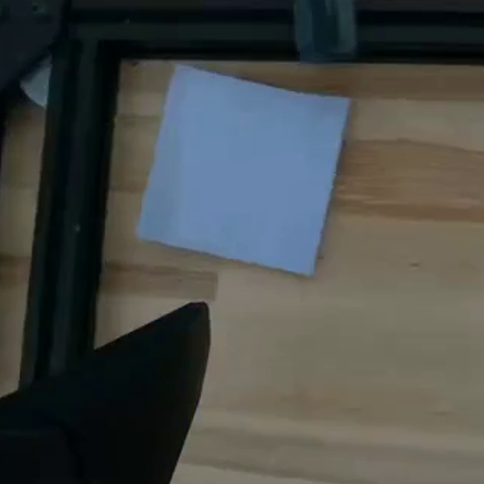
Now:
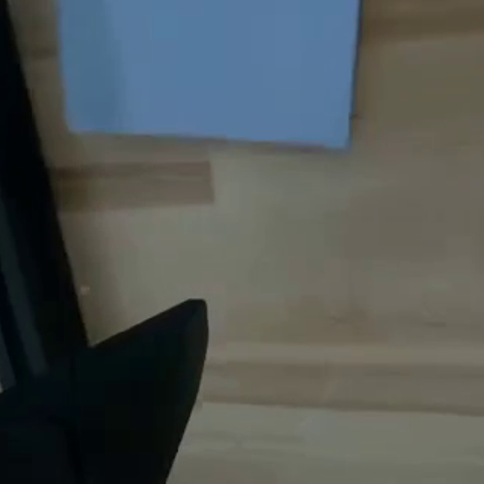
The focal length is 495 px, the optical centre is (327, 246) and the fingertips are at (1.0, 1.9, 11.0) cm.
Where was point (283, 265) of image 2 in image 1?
[256, 352]
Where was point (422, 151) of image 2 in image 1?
[361, 285]
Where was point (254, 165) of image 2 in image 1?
[249, 279]
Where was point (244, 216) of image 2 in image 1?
[234, 313]
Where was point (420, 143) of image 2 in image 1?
[361, 280]
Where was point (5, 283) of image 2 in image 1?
[50, 336]
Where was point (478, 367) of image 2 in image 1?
[395, 450]
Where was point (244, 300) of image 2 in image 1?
[221, 375]
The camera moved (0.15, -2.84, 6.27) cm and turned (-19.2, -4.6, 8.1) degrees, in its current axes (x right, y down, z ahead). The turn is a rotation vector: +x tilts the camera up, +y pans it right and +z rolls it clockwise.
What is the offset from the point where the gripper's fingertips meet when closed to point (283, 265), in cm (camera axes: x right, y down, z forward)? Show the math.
Same point in image 1: (256, 352)
Lens distortion: small
Without the rotation = (256, 352) rotated by (19.2, 4.6, -8.1) degrees = (301, 190)
Parallax in y = 190 − 265 = -75 px
Pixels from centre = 190 − 246 = -56 px
Depth = (focal length × move down − pixels from centre × move ahead) / parallax = (495 × (-2.84) − (-56) × 6.27) / (-75) = (-1405.8 − (-351.12)) / (-75) = -1054.68 / (-75) = 14.1 cm
Right of the camera = (x − centre x) × depth / focal length = (283 − 327) × 14.1 / 495 = -1.3 cm
Down from the camera = (y − centre y) × depth / focal length = (265 − 246) × 14.1 / 495 = 0.5 cm
From the fingertips = (right, down, depth) − fingertips = (-1.3, 0.5, 14.1) − (1.0, 1.9, 11.0) = (-2.3, -1.4, 3.1) cm
Would the fingertips close on that exact spot? no
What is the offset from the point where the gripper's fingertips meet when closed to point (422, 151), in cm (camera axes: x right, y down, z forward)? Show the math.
Same point in image 1: (361, 285)
Lens distortion: small
Without the rotation = (361, 285) rotated by (19.2, 4.6, -8.1) degrees = (397, 108)
Parallax in y = 108 − 151 = -43 px
Pixels from centre = 108 − 246 = -138 px
Depth = (focal length × move down − pixels from centre × move ahead) / parallax = (495 × (-2.84) − (-138) × 6.27) / (-43) = (-1405.8 − (-865.26)) / (-43) = -540.54 / (-43) = 12.6 cm
Right of the camera = (x − centre x) × depth / focal length = (422 − 327) × 12.6 / 495 = 2.4 cm
Down from the camera = (y − centre y) × depth / focal length = (151 − 246) × 12.6 / 495 = -2.4 cm
From the fingertips = (right, down, depth) − fingertips = (2.4, -2.4, 12.6) − (1.0, 1.9, 11.0) = (1.4, -4.3, 1.6) cm
Would the fingertips close on that exact spot? no
